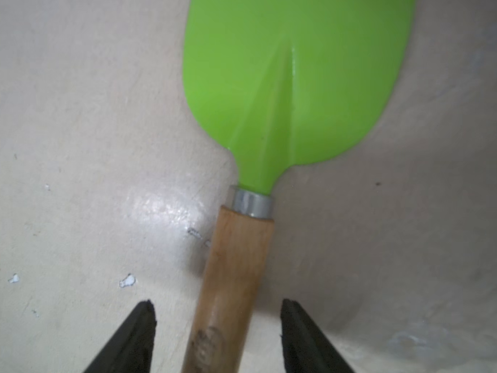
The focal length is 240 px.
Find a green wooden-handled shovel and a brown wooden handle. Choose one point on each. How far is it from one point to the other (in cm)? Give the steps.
Green wooden-handled shovel: pixel (296, 37), depth ≈ 8.6 cm
Brown wooden handle: pixel (240, 239), depth ≈ 8.7 cm
Gap in the image plane ≈ 6.9 cm
Depth gap = 8.7 - 8.6 = 0.1 cm
Total distance = √(gap in the image plane² + depth gap²) = √(6.9² + 0.1²) = 6.9 cm
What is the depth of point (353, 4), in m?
0.079
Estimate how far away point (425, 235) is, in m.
0.092
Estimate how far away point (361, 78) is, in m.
0.084
